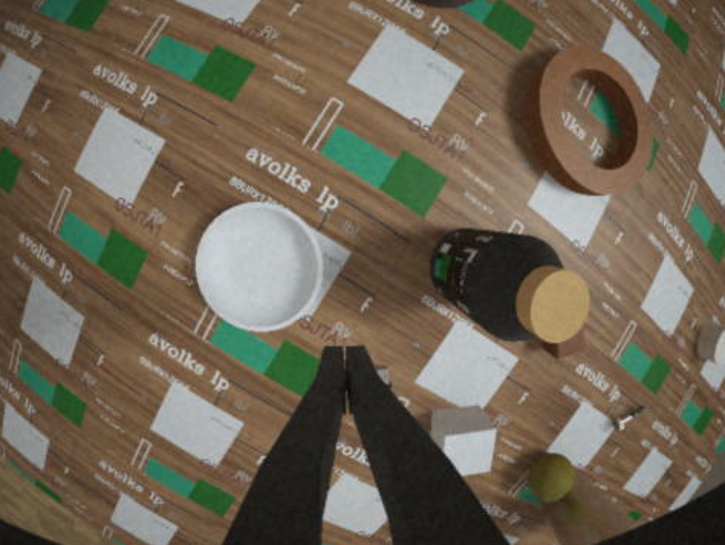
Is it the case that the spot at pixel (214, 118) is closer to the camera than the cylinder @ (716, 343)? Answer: yes
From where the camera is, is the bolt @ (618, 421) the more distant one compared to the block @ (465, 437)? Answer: yes
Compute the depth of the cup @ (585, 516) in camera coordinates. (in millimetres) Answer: roughly 238 mm
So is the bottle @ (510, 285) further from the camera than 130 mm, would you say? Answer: yes
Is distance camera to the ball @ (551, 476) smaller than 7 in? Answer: no
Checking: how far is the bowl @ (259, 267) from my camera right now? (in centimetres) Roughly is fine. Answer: roughly 25 cm
